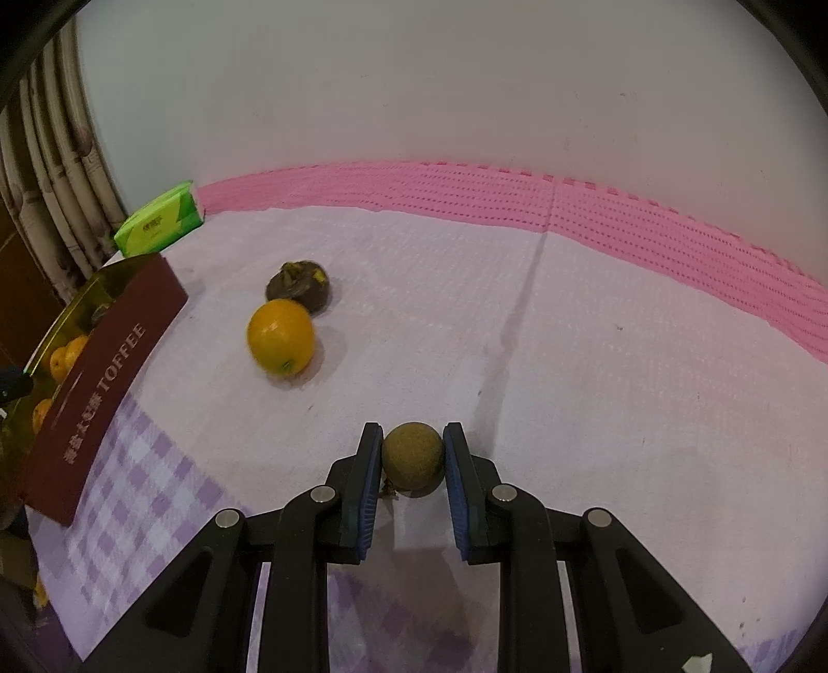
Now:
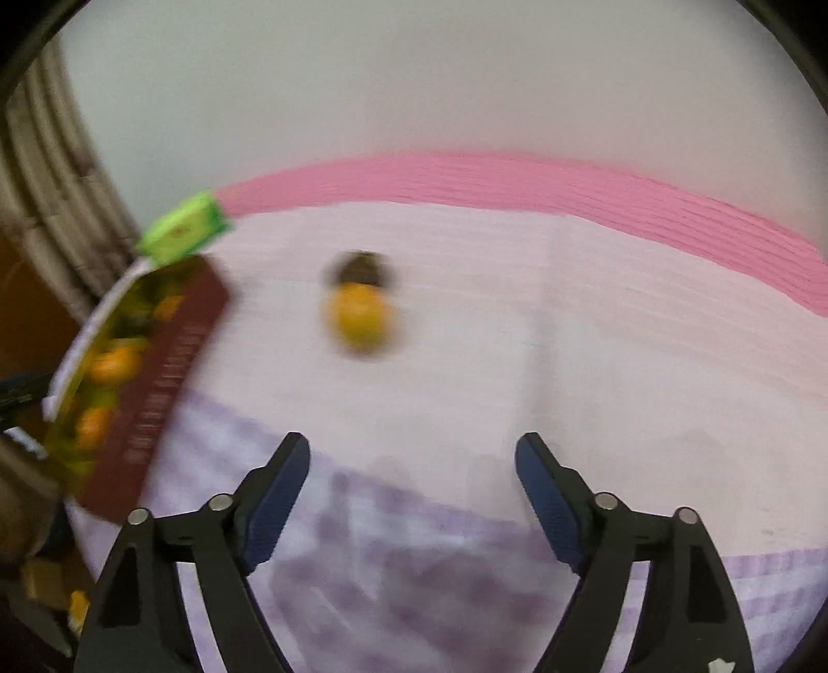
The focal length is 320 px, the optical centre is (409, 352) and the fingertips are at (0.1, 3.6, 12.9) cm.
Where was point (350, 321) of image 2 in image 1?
[264, 341]
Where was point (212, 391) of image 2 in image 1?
[145, 399]
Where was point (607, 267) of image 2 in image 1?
[584, 295]
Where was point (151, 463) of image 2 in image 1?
[91, 465]
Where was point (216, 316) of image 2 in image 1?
[160, 319]
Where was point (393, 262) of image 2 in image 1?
[339, 275]
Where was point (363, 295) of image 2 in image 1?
[282, 312]
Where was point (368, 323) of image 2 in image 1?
[282, 345]
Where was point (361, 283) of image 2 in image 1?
[284, 299]
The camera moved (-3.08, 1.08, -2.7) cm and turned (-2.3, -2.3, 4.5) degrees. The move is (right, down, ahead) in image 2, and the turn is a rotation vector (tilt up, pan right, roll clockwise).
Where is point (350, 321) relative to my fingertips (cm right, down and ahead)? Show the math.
Match in image 1: (264, 341)
Lens distortion: too large to triangulate
Estimated depth ≈ 17.3 cm
Right of the camera = (x − centre x) × depth ÷ focal length = (350 − 409) × 17.3 ÷ 320 = -3.2 cm
Down from the camera = (y − centre y) × depth ÷ focal length = (321 − 352) × 17.3 ÷ 320 = -1.7 cm
From the fingertips = (right, down, depth) − fingertips = (-3.2, -1.7, 17.3) − (0.1, 3.6, 12.9) = (-3.3, -5.3, 4.4) cm
Between the fingers? no
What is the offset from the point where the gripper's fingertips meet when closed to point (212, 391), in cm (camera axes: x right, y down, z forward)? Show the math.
Match in image 1: (145, 399)
Lens distortion: too large to triangulate
Estimated depth ≈ 19.5 cm
Right of the camera ≈ -13.9 cm
Down from the camera ≈ 2.7 cm
From the fingertips = (right, down, depth) − fingertips = (-13.9, 2.7, 19.5) − (0.1, 3.6, 12.9) = (-14.0, -0.9, 6.6) cm
Between the fingers? no
